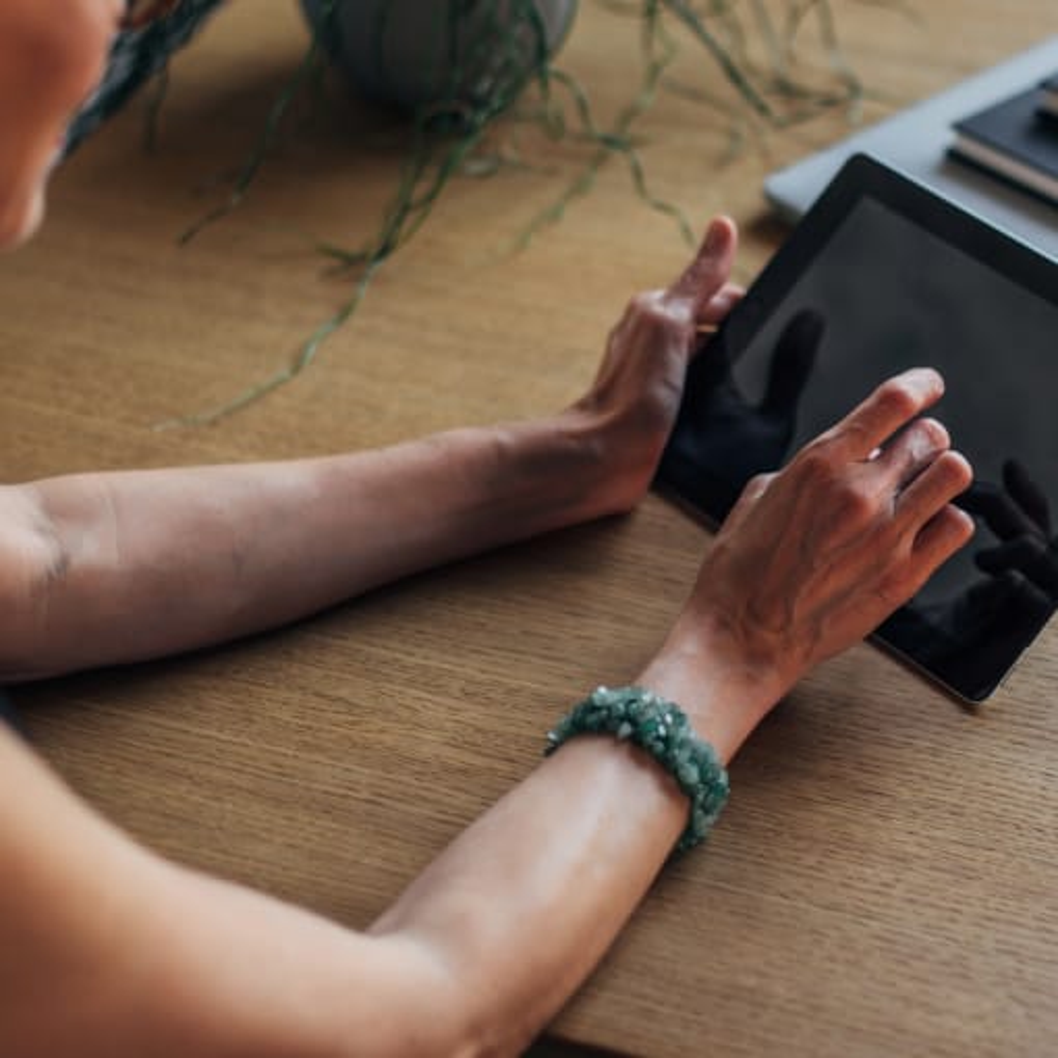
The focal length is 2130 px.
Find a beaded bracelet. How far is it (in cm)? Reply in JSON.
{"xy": [658, 743], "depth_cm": 89.6}
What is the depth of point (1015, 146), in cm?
119.7
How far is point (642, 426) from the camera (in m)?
1.060
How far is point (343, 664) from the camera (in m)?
0.980
